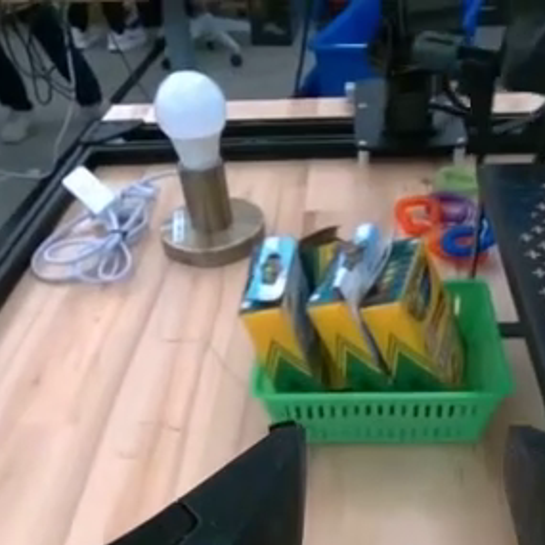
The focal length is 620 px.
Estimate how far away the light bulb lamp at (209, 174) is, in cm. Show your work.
True size ~ 15.7 cm
Edge pixels: (203, 75), (215, 266)
Size in the image = sqrt((215 - 203)**2 + (266 - 75)**2) = 191 px
Depth = focal length * true size / size in the image = 620 * 15.7 / 191 = 51.0 cm
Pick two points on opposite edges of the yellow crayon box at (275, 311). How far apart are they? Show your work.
True size ~ 9.6 cm
Edge pixels: (264, 240), (289, 391)
Size in the image = sqrt((289 - 264)**2 + (391 - 240)**2) = 153 px
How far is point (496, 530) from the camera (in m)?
0.353
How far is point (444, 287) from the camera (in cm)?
42.4
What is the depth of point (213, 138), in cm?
51.3
